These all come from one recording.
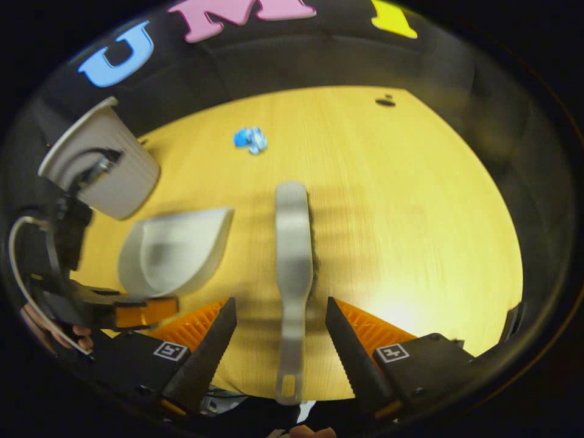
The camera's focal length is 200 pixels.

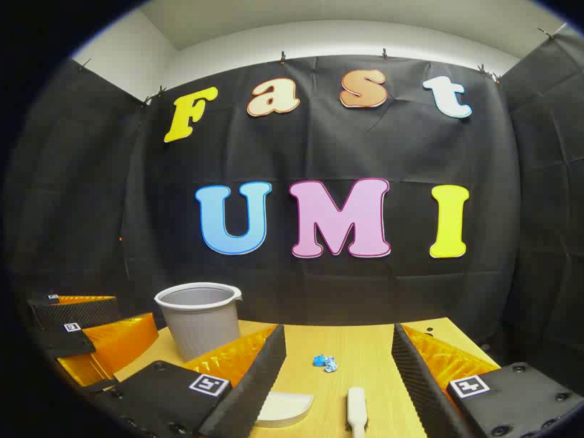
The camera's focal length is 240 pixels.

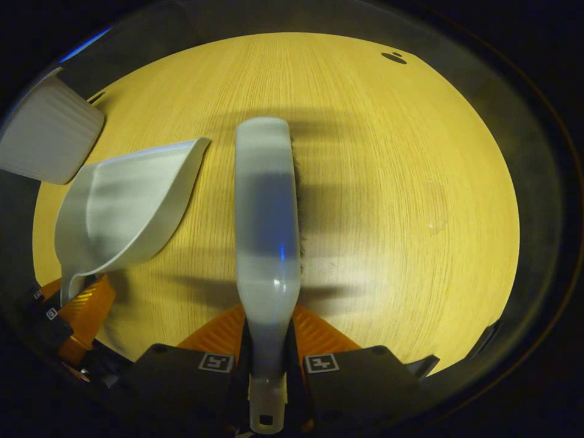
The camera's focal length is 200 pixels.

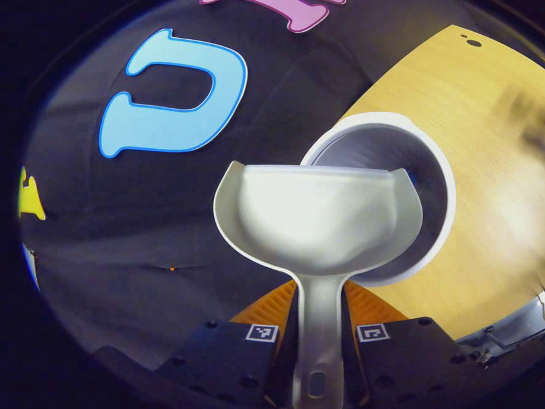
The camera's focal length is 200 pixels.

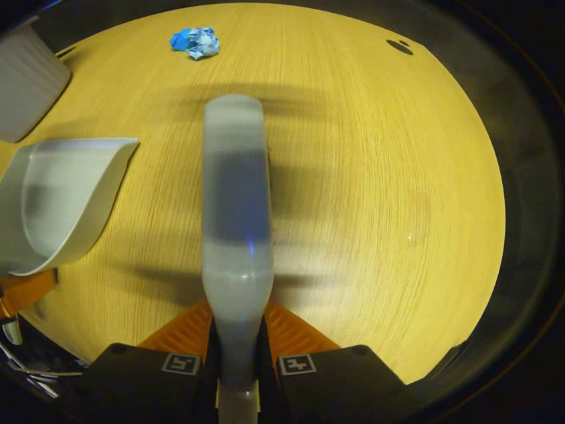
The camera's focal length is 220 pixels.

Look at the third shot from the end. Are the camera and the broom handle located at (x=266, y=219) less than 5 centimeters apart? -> No.
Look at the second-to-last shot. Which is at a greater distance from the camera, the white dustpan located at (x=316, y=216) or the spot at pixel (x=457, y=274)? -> the spot at pixel (x=457, y=274)
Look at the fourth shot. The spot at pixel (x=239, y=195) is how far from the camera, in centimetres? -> I'd estimate 16.6 centimeters.
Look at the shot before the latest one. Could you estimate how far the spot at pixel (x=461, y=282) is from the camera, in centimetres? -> The spot at pixel (x=461, y=282) sits about 20.3 centimeters away.
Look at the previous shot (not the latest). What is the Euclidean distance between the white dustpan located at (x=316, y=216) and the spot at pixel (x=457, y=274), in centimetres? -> approx 31.8 centimeters
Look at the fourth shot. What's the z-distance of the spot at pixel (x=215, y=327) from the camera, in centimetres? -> The spot at pixel (x=215, y=327) sits about 7.3 centimeters away.
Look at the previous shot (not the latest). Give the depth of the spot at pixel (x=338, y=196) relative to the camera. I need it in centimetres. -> That's 14.4 centimeters.
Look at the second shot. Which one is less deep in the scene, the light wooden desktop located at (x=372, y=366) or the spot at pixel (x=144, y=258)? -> The light wooden desktop located at (x=372, y=366), by the look of it.
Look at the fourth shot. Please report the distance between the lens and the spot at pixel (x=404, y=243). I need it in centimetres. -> Its depth is about 11.3 centimeters.
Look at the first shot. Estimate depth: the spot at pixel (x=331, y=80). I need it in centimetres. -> Maybe 42.1 centimeters.
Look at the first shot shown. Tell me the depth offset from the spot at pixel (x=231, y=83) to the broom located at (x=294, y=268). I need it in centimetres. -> -23.0 centimeters, approximately.
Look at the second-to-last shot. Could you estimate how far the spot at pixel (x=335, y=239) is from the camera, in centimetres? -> Roughly 14.0 centimeters.
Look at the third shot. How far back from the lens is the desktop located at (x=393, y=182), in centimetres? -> About 15.0 centimeters.
